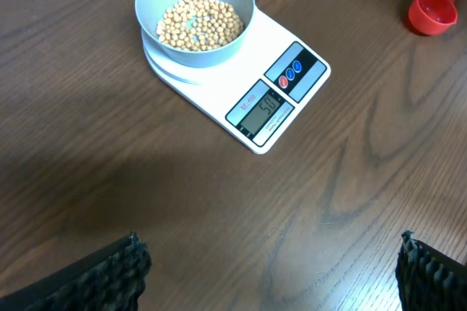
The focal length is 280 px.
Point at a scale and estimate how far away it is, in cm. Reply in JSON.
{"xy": [273, 95], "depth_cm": 34.0}
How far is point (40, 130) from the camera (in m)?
0.314
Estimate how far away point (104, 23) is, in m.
0.361
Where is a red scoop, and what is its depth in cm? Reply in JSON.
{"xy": [431, 15], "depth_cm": 41.5}
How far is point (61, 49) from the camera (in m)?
0.344
